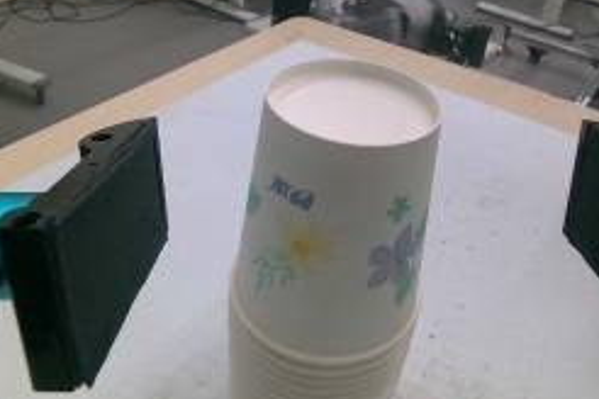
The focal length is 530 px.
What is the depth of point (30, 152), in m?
0.43
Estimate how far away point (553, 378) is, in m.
0.29
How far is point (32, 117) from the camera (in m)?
1.59
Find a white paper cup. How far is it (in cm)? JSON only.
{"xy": [346, 152], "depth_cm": 13.9}
